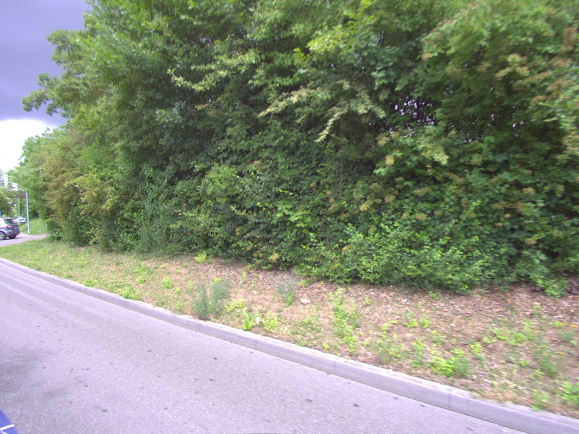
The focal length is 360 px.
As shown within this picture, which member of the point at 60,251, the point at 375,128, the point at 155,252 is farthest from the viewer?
the point at 60,251

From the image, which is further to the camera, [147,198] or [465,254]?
[147,198]

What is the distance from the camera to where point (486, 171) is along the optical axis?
4.42m

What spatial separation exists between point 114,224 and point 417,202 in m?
9.16

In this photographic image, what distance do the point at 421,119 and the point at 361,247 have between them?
2031mm

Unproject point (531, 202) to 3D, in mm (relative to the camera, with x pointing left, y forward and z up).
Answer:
(-2728, 4288, 156)

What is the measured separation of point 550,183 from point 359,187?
228cm

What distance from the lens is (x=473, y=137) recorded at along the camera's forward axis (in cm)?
471

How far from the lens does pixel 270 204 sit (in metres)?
6.53

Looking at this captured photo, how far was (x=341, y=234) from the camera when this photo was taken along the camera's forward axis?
5.79m

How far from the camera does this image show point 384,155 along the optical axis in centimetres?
540

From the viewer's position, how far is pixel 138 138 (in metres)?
9.41

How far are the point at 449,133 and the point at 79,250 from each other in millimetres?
12476

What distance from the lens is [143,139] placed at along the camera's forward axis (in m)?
9.20

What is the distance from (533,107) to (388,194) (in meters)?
1.91

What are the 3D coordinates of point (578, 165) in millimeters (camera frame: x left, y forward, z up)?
(-3082, 4097, 534)

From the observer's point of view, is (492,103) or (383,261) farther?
(383,261)

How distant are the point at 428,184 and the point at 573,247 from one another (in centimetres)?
167

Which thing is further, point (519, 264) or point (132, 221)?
point (132, 221)

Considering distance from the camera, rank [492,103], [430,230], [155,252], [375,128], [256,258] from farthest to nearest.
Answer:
[155,252] > [256,258] > [375,128] > [430,230] > [492,103]

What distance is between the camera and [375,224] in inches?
211

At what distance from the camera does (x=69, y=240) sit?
13.2m

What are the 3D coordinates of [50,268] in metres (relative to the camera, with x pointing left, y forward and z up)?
(6.48, 9.39, -1.35)
